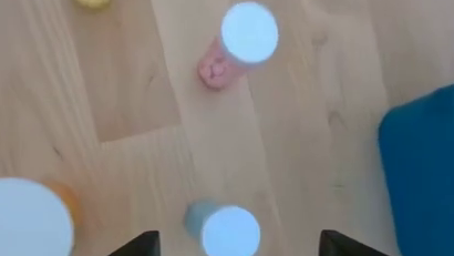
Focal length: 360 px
what's the side-to-side gap from the fingers to the blue bin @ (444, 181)
Right by 112 mm

how far do I still have to push forward to be even with the blue bin
76 mm

